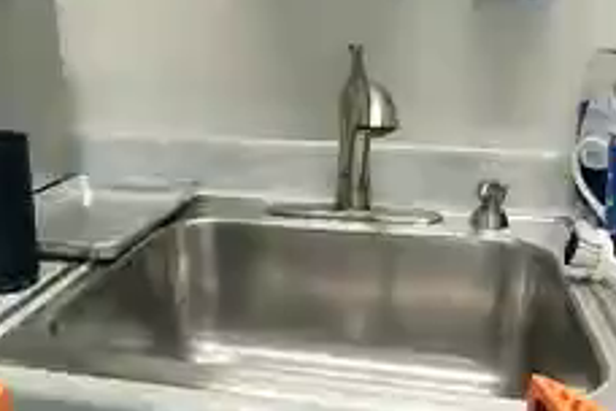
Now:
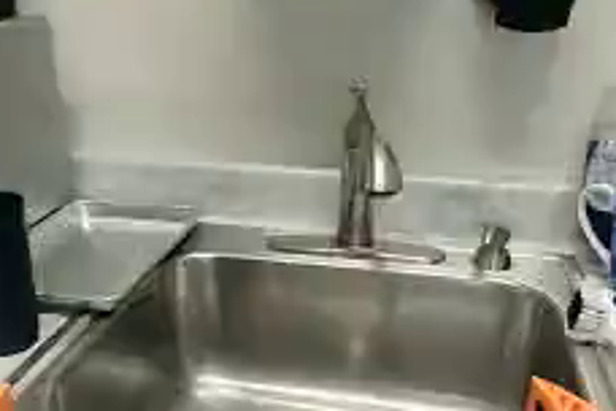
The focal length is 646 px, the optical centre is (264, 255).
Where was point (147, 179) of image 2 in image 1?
[148, 156]
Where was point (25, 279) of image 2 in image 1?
[27, 222]
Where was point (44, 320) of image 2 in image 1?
[44, 266]
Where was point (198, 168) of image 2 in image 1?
[198, 143]
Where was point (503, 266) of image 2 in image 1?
[500, 225]
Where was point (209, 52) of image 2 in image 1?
[210, 27]
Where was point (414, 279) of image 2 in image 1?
[413, 240]
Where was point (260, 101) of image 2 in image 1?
[260, 74]
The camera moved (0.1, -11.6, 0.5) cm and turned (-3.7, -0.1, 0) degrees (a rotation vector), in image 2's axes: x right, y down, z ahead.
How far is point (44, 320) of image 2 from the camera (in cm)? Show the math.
Match in image 1: (44, 266)
Lens distortion: small
Without the rotation = (44, 266) rotated by (3.7, 0.1, 0) degrees = (45, 224)
Shift in y = 224 - 320 = -96 px
Pixels from centre = 224 - 255 = -31 px
Depth = (focal length × move down - pixels from centre × move ahead) / shift = (646 × (-11.6) - (-31) × 0.5) / (-96) = (-7493.6 - (-15.5)) / (-96) = -7478.1 / (-96) = 77.9 cm
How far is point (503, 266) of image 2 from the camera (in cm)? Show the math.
Match in image 1: (500, 225)
Lens distortion: small
Without the rotation = (500, 225) rotated by (3.7, 0.1, 0) degrees = (502, 183)
Shift in y = 183 - 266 = -83 px
Pixels from centre = 183 - 255 = -72 px
Depth = (focal length × move down - pixels from centre × move ahead) / shift = (646 × (-11.6) - (-72) × 0.5) / (-83) = (-7493.6 - (-36)) / (-83) = -7457.6 / (-83) = 89.9 cm
